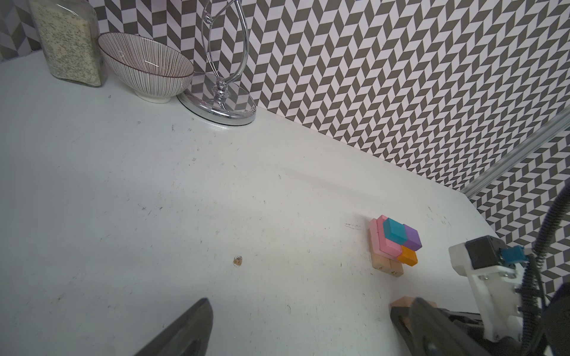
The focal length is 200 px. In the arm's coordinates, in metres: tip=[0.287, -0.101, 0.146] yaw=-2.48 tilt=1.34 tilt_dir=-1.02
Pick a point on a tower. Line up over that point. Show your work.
Tower: at (395, 243)
Spot straight below the gripper: below the image
Offset right in the image ≈ 0.190 m
Offset up in the image ≈ 0.145 m
Image right, in the arm's axes = (cos(yaw), sin(yaw)) = (cos(-2.48), sin(-2.48)) = (-0.789, -0.614)
Image up, in the arm's axes = (-sin(yaw), cos(yaw)) = (0.614, -0.789)
Move = offset right * image right + offset up * image up = 0.190 * (-0.789, -0.614) + 0.145 * (0.614, -0.789) = (-0.061, -0.231) m
New position = tip + move = (0.287, -0.101) + (-0.061, -0.231) = (0.226, -0.332) m
Length of the move = sqrt((-0.061)^2 + (-0.231)^2) = 0.239 m
Already lined up (within 0.02 m)? 0.239 >= 0.02, so no
